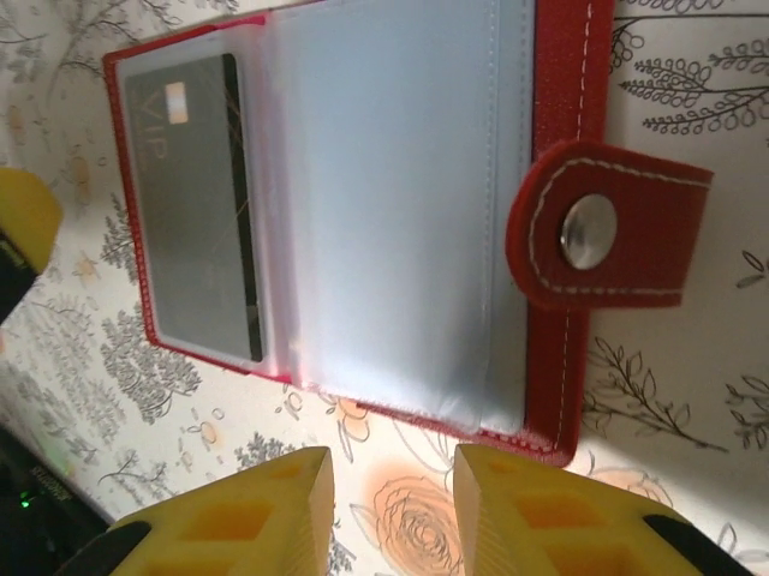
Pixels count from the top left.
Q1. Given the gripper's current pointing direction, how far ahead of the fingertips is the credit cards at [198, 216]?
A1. 67mm along the approach axis.

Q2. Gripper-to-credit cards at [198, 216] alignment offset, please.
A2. Slide 58mm to the left and 32mm up.

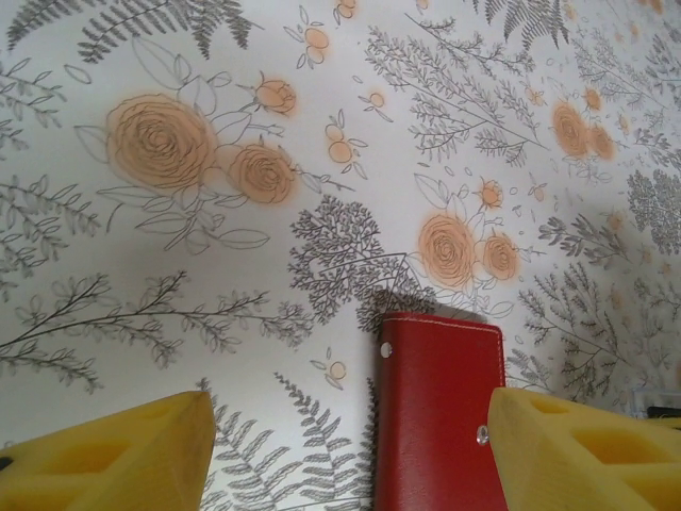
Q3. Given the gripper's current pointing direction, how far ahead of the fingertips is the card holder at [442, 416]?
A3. 62mm along the approach axis.

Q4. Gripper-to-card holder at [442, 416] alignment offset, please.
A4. Slide 41mm to the right and 70mm down.

